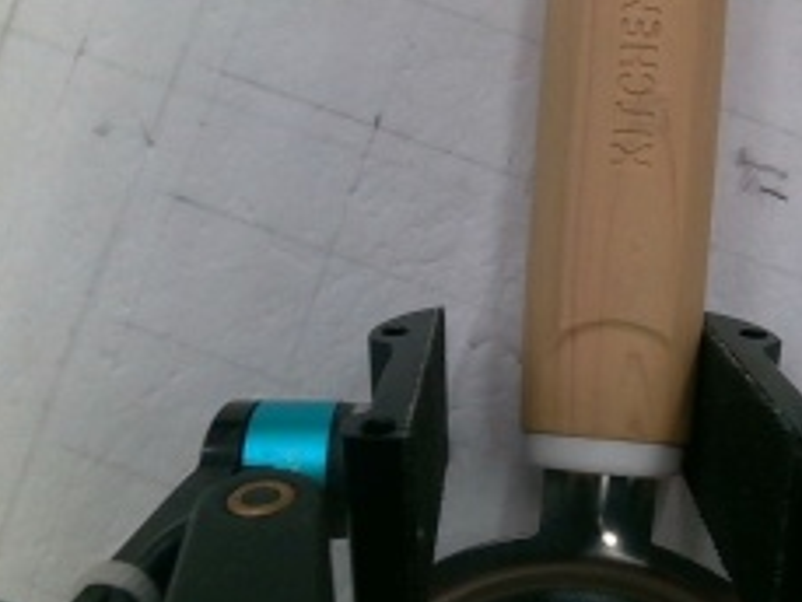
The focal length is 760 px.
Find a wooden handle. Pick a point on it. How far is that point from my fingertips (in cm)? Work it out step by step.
Where the fingertips would meet: pixel (559, 386), depth ≈ 11.4 cm
Wooden handle: pixel (635, 5), depth ≈ 9.3 cm
Ahead = object depth − fingertip depth = 9.3 − 11.4 = -2.1 cm
Right of the fingertips ≈ 0.8 cm
Down from the fingertips ≈ -4.8 cm
Straight-line distance = √(ahead² + right² + down²) = √((-2.1)² + 0.8² + (-4.8)²) = 5.3 cm
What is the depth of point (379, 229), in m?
0.109
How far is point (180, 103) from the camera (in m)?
0.110
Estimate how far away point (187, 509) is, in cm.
6.9
